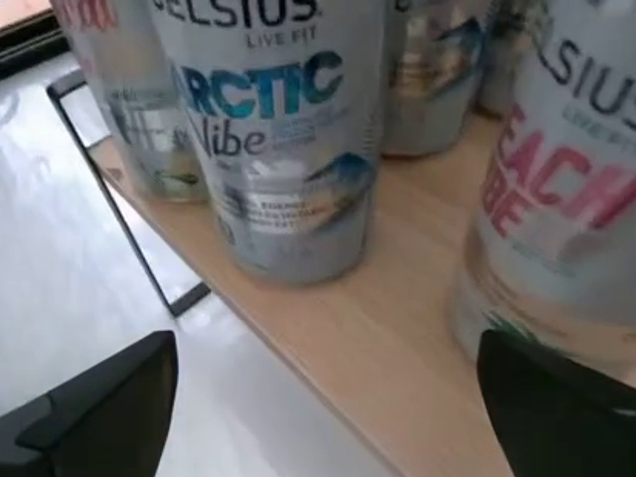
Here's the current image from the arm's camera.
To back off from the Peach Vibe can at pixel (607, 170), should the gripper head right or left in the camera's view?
Left.
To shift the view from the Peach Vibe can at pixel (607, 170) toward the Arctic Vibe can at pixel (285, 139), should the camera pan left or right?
Left.
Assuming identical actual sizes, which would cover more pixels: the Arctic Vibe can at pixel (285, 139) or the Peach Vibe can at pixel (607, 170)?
The Peach Vibe can.
